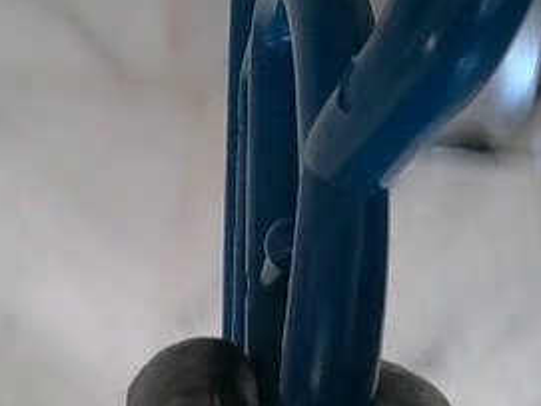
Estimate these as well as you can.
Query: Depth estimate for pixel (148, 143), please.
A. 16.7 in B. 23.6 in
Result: B.
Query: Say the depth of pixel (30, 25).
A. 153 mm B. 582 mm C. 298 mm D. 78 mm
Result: B.
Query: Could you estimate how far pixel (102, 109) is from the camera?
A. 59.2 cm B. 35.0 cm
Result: A.
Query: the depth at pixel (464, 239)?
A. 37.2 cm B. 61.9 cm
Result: B.
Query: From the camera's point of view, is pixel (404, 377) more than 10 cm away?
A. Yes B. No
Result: B.
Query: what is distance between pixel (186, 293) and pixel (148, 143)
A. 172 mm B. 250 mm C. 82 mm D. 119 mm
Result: D.
